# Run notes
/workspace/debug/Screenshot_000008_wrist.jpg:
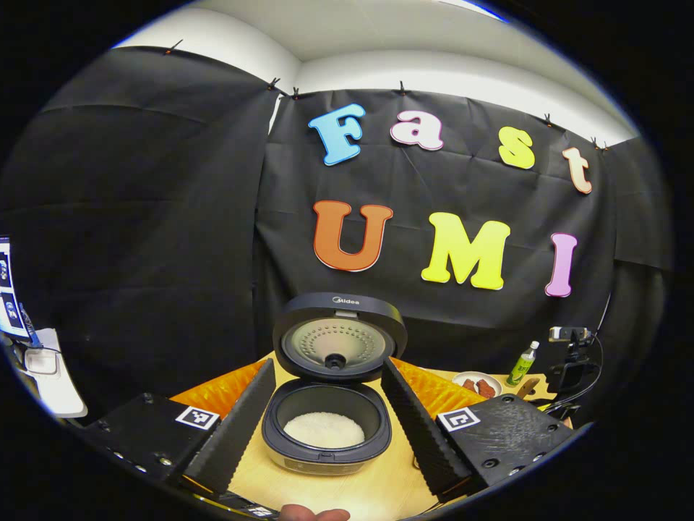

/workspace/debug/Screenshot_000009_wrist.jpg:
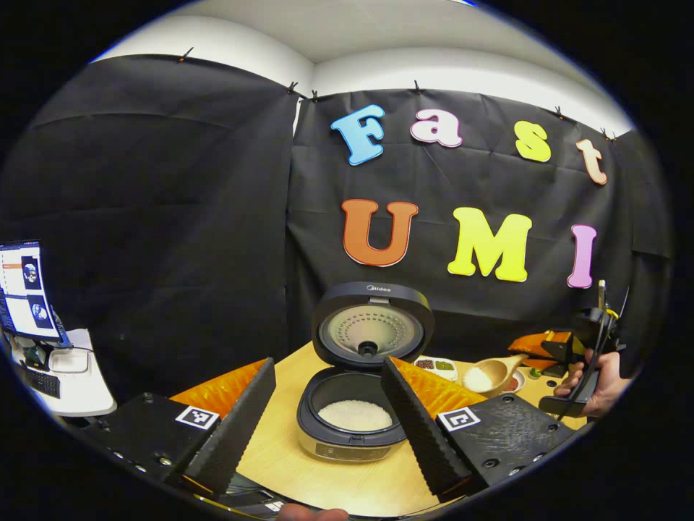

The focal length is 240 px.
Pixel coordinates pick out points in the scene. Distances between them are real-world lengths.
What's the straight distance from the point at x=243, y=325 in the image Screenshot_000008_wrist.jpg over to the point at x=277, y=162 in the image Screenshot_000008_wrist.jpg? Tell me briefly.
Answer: Looks like 819 mm.
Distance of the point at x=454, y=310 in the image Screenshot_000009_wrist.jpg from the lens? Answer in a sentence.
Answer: It's 790 mm away.
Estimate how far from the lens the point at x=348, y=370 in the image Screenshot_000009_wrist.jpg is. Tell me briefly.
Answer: Roughly 433 mm.
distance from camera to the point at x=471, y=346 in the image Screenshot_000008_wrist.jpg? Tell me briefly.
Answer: Approximately 758 mm.
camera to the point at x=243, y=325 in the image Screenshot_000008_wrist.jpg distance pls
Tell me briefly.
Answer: Maybe 892 mm.
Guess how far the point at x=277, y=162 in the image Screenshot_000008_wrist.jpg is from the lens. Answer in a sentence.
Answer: Its depth is about 892 mm.
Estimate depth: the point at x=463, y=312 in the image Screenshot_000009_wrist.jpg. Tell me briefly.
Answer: Approximately 776 mm.
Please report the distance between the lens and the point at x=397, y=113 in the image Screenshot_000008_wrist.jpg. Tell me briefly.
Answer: Looks like 808 mm.
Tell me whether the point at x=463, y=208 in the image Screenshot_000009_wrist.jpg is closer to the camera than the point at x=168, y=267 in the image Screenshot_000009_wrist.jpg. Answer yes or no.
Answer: No.
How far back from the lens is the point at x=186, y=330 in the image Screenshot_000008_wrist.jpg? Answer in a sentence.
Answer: It's 658 mm away.
